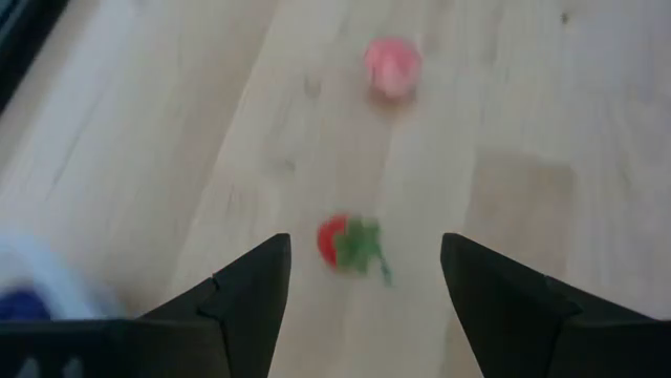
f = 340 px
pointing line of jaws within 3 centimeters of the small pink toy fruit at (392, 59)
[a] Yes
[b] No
[b] No
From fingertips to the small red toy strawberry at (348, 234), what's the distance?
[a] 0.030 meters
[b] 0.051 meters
[b] 0.051 meters
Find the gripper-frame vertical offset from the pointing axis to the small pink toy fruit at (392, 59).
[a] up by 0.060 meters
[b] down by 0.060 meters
[a] up by 0.060 meters
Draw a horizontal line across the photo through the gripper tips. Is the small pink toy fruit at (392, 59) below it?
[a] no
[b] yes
[a] no
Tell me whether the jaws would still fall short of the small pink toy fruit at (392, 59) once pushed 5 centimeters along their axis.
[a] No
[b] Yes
[b] Yes
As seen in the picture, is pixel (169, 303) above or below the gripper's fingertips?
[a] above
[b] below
[b] below
